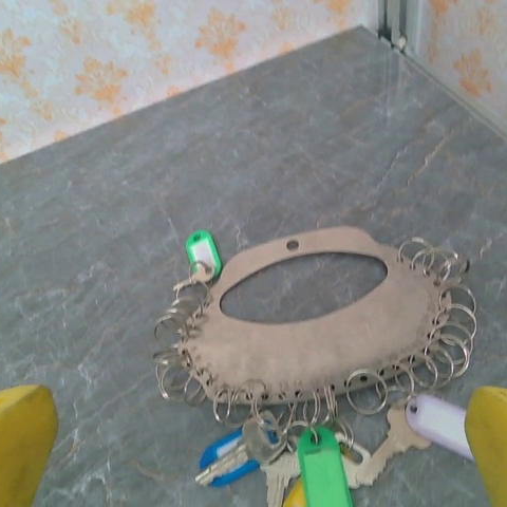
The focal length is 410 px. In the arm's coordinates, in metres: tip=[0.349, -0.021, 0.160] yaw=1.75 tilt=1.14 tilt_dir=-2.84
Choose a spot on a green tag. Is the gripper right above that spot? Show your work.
Green tag: at (322, 469)
Spot straight below the gripper: (329, 494)
Offset right in the image ≈ -0.003 m
Offset up in the image ≈ 0.011 m
Image right, in the arm's axes = (cos(yaw), sin(yaw)) = (cos(1.75), sin(1.75)) = (-0.178, 0.984)
Image up, in the arm's axes = (-sin(yaw), cos(yaw)) = (-0.984, -0.178)
Move = offset right × image right + offset up × image up = -0.003 × (-0.178, 0.984) + 0.011 × (-0.984, -0.178) = (-0.010, -0.005) m
Goal = tip + move = (0.349, -0.021) + (-0.010, -0.005) = (0.339, -0.026) m
Distance to move = √((-0.010)² + (-0.005)²) = 0.011 m
Lined up (within 0.02 m)? 0.011 < 0.02, so yes
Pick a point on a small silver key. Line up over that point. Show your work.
Small silver key: at (257, 446)
Spot straight below the gripper: (329, 494)
Offset right in the image ≈ -0.039 m
Offset up in the image ≈ 0.025 m
Image right, in the arm's axes = (cos(yaw), sin(yaw)) = (cos(1.75), sin(1.75)) = (-0.178, 0.984)
Image up, in the arm's axes = (-sin(yaw), cos(yaw)) = (-0.984, -0.178)
Move = offset right × image right + offset up × image up = -0.039 × (-0.178, 0.984) + 0.025 × (-0.984, -0.178) = (-0.018, -0.043) m
Goal = tip + move = (0.349, -0.021) + (-0.018, -0.043) = (0.331, -0.064) m
Distance to move = √((-0.018)² + (-0.043)²) = 0.047 m
Already lined up (within 0.02 m)? 0.047 ≥ 0.02, so no
